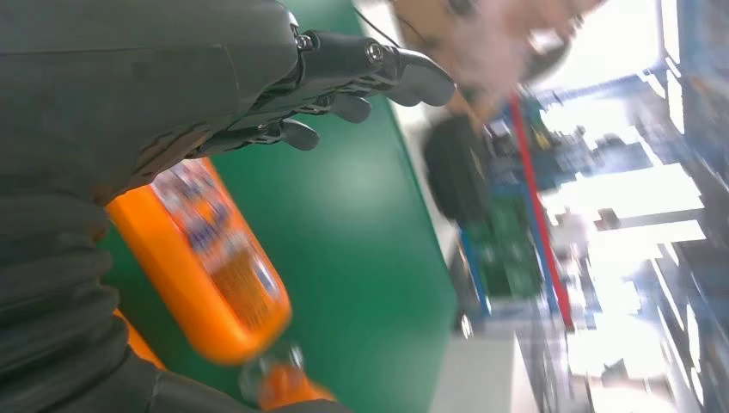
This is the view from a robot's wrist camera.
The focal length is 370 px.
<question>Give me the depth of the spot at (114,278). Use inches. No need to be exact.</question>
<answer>10 inches</answer>
